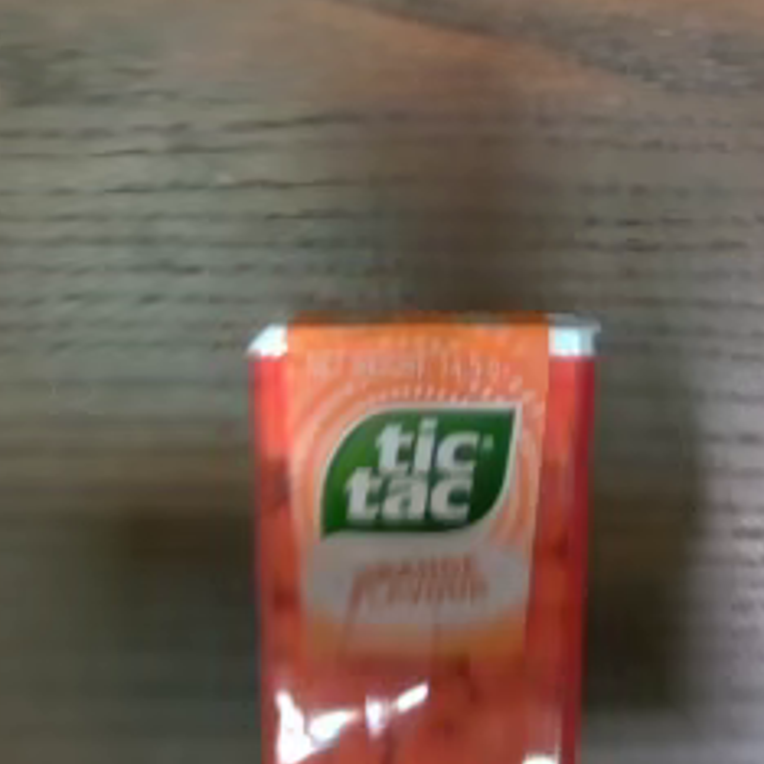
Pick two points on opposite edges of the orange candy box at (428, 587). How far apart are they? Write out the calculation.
True size ≈ 3.6 cm
Endpoints: (259, 587), (582, 587)
Size in the image = 582 - 259 = 323 px
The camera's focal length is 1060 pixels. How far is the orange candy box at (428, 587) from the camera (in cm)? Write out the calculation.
Distance from the camera = focal length × true size / size in the image = 1060 × 3.6 / 323 = 11.8 cm
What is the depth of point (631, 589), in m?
0.13
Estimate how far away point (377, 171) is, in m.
0.13
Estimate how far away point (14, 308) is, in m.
0.13
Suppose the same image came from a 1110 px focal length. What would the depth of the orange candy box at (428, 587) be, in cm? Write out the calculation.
Distance from the camera = focal length × true size / size in the image = 1110 × 3.6 / 323 = 12.4 cm
